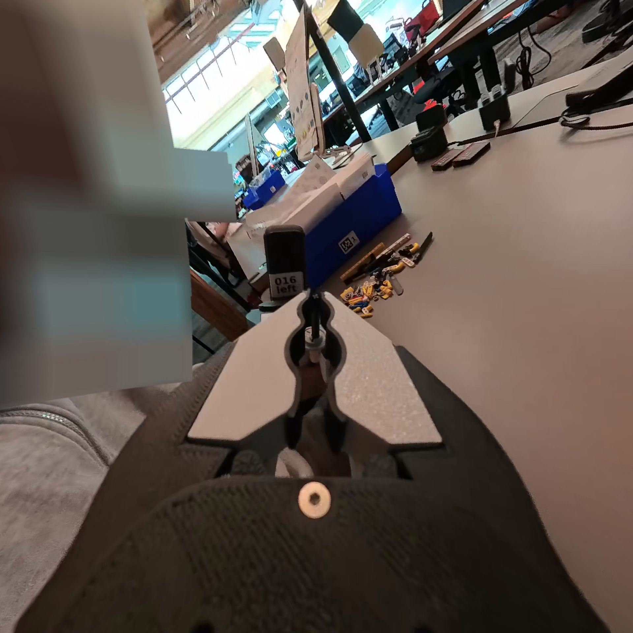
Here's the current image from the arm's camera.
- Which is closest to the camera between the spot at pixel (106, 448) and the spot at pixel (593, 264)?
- The spot at pixel (106, 448).
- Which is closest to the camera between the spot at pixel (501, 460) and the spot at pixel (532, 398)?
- The spot at pixel (501, 460).
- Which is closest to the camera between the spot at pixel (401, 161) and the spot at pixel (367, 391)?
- The spot at pixel (367, 391).
